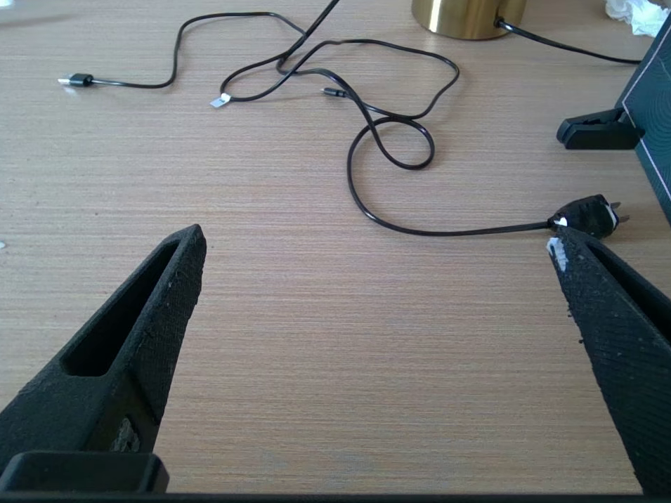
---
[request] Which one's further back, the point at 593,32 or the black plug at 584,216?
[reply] Out of the point at 593,32 and the black plug at 584,216, the one further from the camera is the point at 593,32.
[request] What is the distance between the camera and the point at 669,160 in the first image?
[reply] From where the picture was taken, the point at 669,160 in the first image is about 34.8 cm away.
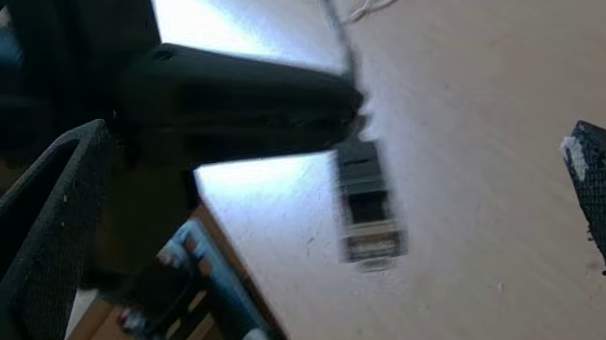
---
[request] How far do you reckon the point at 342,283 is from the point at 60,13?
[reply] The point at 60,13 lies at a distance from the point at 342,283 of about 42.6 cm.
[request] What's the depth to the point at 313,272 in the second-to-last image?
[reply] The distance from the camera to the point at 313,272 in the second-to-last image is 31.9 cm.
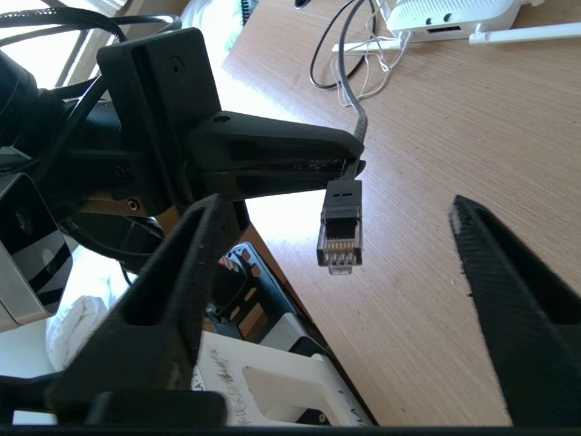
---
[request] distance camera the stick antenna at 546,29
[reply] The stick antenna at 546,29 is at a depth of 41.3 cm.
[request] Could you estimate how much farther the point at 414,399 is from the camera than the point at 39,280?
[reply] The point at 414,399 is farther from the camera than the point at 39,280 by 27.0 cm.
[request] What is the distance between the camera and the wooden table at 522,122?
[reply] The image puts the wooden table at 522,122 at a depth of 42.0 cm.
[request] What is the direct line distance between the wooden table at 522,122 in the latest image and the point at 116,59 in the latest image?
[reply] The direct distance between the wooden table at 522,122 in the latest image and the point at 116,59 in the latest image works out to 42.0 cm.
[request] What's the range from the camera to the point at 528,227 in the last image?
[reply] The distance between the lens and the point at 528,227 in the last image is 38.1 cm.
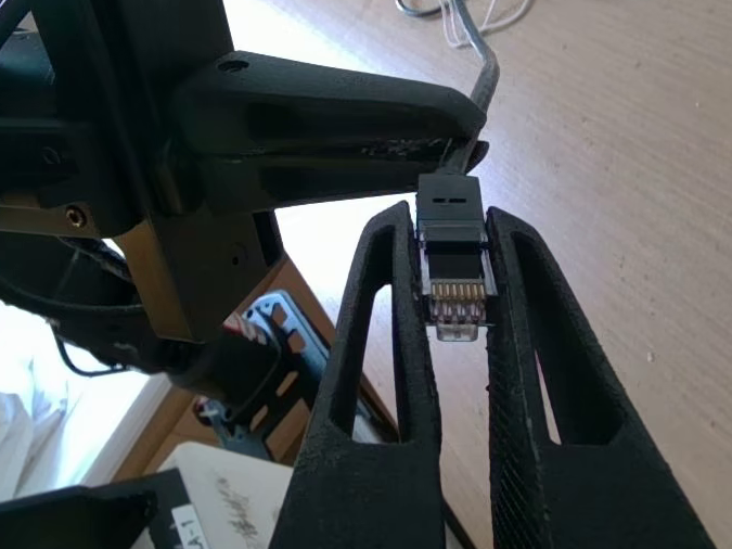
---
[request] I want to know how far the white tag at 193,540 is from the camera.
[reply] The distance from the camera to the white tag at 193,540 is 31.9 cm.
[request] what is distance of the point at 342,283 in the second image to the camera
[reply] The distance between the lens and the point at 342,283 in the second image is 55.3 cm.
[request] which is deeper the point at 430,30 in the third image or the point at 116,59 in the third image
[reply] In terms of distance to the camera, between the point at 430,30 in the third image and the point at 116,59 in the third image the larger belongs to the point at 430,30 in the third image.
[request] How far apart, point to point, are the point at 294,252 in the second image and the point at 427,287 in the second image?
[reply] Measured point to point, the point at 294,252 in the second image and the point at 427,287 in the second image are 16.5 cm apart.
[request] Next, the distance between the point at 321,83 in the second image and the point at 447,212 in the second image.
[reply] The actual distance between the point at 321,83 in the second image and the point at 447,212 in the second image is close to 35.3 cm.
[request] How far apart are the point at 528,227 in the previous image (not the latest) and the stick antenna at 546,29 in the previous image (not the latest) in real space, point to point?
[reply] The straight-line distance between the point at 528,227 in the previous image (not the latest) and the stick antenna at 546,29 in the previous image (not the latest) is 21.9 cm.
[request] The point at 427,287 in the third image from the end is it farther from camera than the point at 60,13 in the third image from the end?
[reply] Yes
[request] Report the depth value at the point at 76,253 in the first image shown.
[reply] The point at 76,253 in the first image shown is at a depth of 32.9 cm.
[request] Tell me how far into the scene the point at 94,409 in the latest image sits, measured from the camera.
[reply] The point at 94,409 in the latest image has a depth from the camera of 158.5 cm.
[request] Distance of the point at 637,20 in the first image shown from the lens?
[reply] The point at 637,20 in the first image shown sits 47.7 cm from the camera.
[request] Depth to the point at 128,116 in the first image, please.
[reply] The point at 128,116 in the first image lies at roughly 41.1 cm from the camera.
